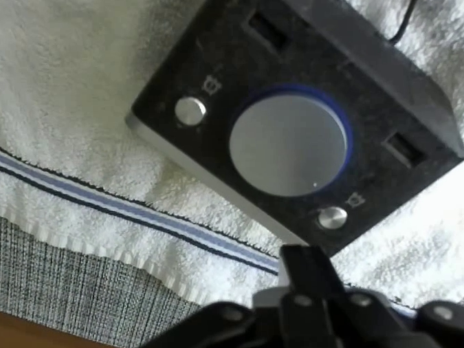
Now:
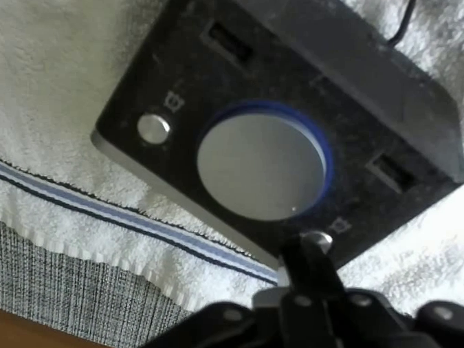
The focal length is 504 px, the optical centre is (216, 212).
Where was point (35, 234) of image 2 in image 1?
[39, 228]
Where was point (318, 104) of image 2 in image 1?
[343, 87]
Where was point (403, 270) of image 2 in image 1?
[394, 255]
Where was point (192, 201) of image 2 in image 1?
[220, 180]
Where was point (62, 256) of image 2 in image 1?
[64, 252]
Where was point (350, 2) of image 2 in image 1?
[355, 5]
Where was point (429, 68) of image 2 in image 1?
[423, 66]
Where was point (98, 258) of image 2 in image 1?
[101, 252]
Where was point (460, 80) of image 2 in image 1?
[450, 77]
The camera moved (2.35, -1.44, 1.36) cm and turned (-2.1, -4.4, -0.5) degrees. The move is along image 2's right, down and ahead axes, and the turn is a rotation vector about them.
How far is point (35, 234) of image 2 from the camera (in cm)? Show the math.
Match in image 1: (39, 228)
Lens distortion: small
Without the rotation = (39, 228) rotated by (2.1, 4.4, 0.5) degrees = (81, 208)
Parallax in x = 81 - 35 = 46 px
Pixels from centre = 81 - 216 = -135 px
Depth = (focal length * move right - pixels from centre * move ahead) / parallax = (504 * 2.35 - (-135) * 1.36) / 46 = (1184.4 - (-183.6)) / 46 = 1368 / 46 = 29.7 cm
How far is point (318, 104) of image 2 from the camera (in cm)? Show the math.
Match in image 1: (343, 87)
Lens distortion: small
Without the rotation = (343, 87) rotated by (2.1, 4.4, 0.5) degrees = (388, 65)
Parallax in x = 388 - 318 = 70 px
Pixels from centre = 388 - 216 = 172 px
Depth = (focal length * move right - pixels from centre * move ahead) / parallax = (504 * 2.35 - 172 * 1.36) / 70 = (1184.4 - 233.92) / 70 = 950.48 / 70 = 13.6 cm
